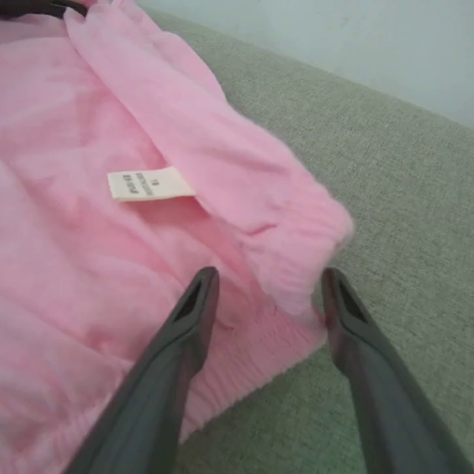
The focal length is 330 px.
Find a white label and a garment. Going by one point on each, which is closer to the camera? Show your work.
White label: at (151, 185), depth ≈ 13.6 cm
Garment: at (31, 104), depth ≈ 16.3 cm
Compare the depths: 13.6 < 16.3
Closer to the camera: white label
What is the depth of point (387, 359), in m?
0.07
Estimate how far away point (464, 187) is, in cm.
19.0
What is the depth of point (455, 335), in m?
0.13
